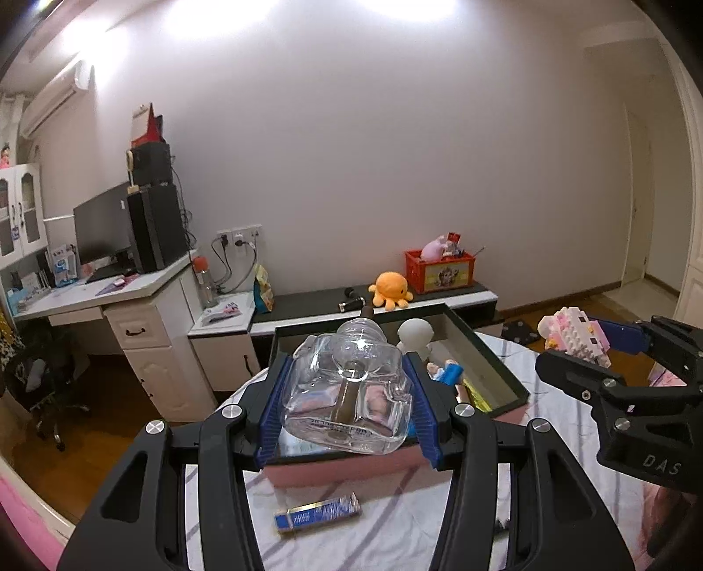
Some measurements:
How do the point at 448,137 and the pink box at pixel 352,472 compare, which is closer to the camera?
pink box at pixel 352,472
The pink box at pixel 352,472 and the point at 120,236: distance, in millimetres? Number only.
1470
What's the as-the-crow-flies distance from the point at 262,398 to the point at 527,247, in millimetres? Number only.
1932
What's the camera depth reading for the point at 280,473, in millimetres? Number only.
199
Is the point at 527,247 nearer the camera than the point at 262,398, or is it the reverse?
point at 262,398
